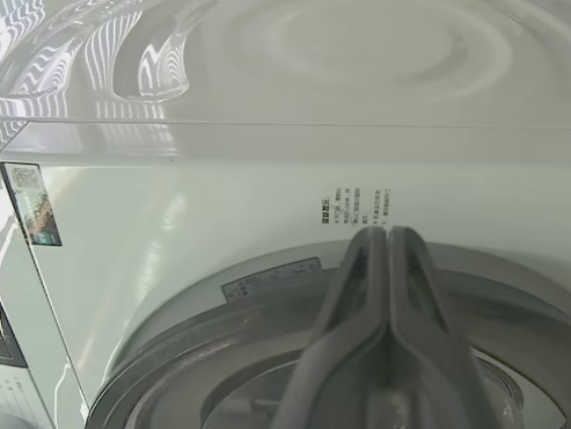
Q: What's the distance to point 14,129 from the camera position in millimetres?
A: 388 millimeters
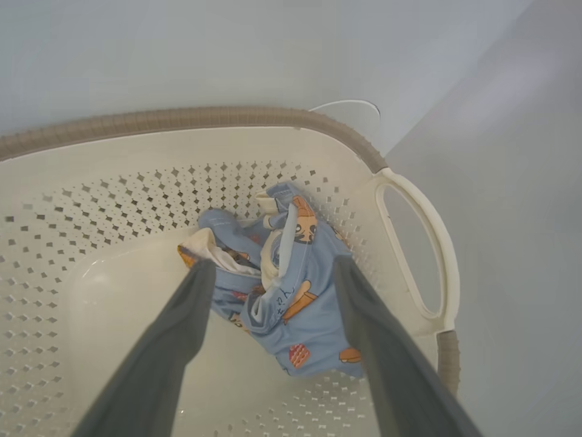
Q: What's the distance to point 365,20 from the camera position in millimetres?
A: 166 millimeters
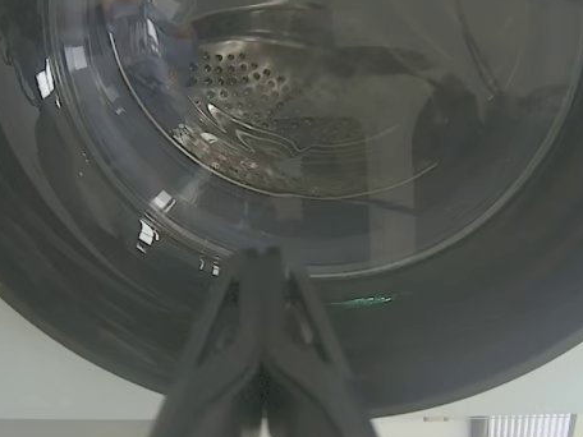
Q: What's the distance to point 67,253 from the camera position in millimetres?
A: 369 millimeters
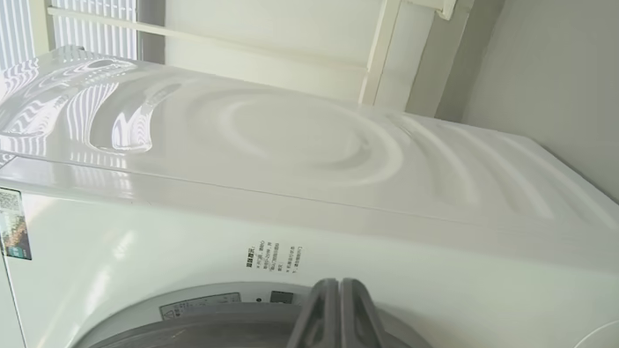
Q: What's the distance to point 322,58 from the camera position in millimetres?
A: 1114 millimeters
